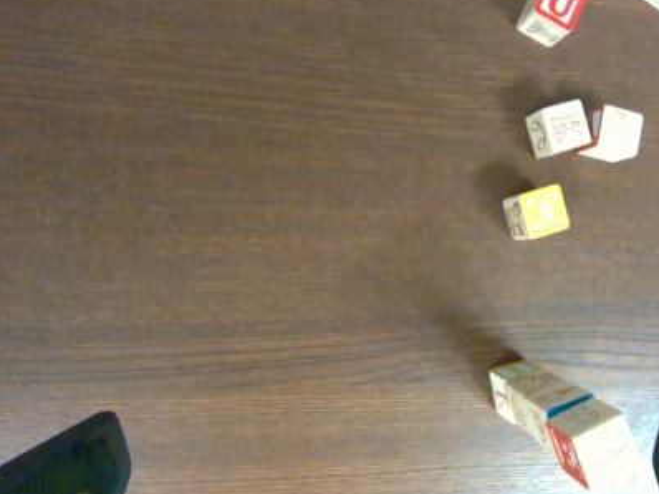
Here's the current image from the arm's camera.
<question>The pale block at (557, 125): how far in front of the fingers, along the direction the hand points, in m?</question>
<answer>I'd say 0.29 metres.</answer>
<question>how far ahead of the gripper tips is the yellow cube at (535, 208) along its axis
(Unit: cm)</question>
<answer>26 centimetres.</answer>
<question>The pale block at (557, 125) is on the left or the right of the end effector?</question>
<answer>My answer: right.</answer>
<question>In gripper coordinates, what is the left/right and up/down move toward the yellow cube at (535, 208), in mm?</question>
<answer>Move the gripper 92 millimetres right and 61 millimetres down.</answer>
